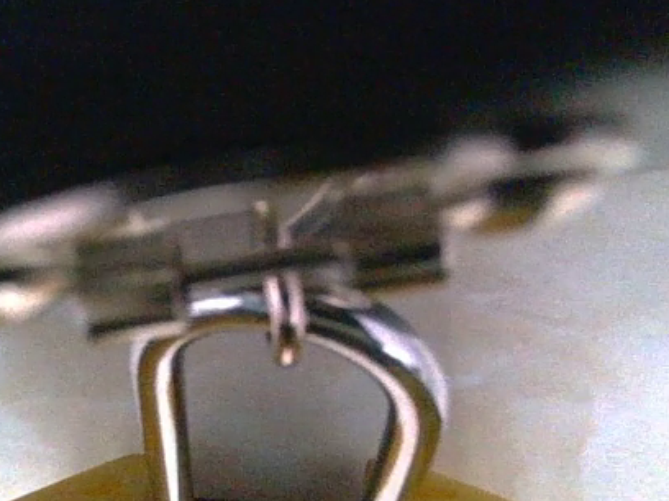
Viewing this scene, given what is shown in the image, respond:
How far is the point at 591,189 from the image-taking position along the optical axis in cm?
10.1

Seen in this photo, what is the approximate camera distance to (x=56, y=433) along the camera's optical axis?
3.69 inches

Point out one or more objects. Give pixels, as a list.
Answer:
- small ring (282,320)

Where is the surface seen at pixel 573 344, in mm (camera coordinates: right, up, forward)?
(35, -14, 99)

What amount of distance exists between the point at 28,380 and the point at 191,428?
26 millimetres

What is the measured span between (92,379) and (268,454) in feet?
0.095

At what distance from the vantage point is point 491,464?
0.321ft

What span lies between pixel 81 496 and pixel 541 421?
0.216 feet

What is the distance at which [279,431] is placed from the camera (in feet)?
0.315

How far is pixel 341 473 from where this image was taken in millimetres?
96

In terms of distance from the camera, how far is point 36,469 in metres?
0.093

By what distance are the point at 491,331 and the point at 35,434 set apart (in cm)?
7.1

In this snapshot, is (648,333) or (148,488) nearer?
(148,488)

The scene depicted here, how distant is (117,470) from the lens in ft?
0.267

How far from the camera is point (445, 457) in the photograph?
97mm

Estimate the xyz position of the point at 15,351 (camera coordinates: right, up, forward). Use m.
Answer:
(-0.049, -0.015, 0.094)
